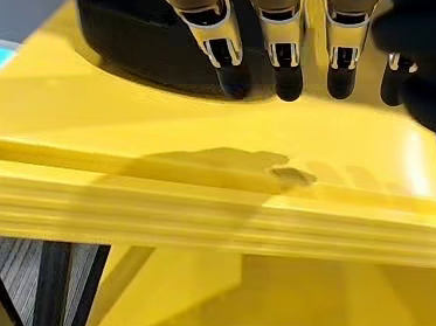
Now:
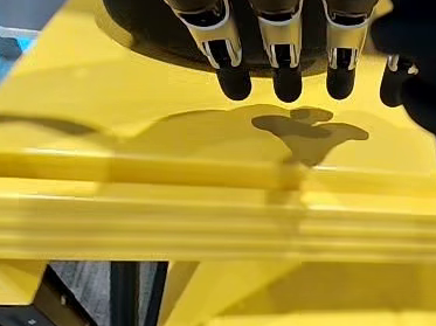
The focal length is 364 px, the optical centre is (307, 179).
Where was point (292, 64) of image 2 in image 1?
on the gripper
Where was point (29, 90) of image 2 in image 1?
[9, 89]
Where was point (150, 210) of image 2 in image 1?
[107, 196]
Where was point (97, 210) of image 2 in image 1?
[60, 192]
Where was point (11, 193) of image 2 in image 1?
out of view
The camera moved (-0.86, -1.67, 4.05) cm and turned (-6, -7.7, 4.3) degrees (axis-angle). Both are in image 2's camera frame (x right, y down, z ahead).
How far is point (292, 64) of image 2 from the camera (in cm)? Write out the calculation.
Match in image 1: it moves with the camera, so can't triangulate
Estimated depth ≈ 14.9 cm
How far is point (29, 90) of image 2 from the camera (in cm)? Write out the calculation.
Match in image 1: (9, 89)
Lens distortion: small
Without the rotation = (9, 89) rotated by (6, 7.7, -4.3) degrees = (70, 78)
Parallax in x = 70 − 29 = 41 px
Pixels from centre = 70 − 307 = -237 px
Depth = (focal length × move right − pixels from centre × move ahead) ÷ parallax = (364 × (-0.86) − (-237) × 4.05) ÷ 41 = (-313.04 − (-959.85)) ÷ 41 = 646.81 ÷ 41 = 15.8 cm
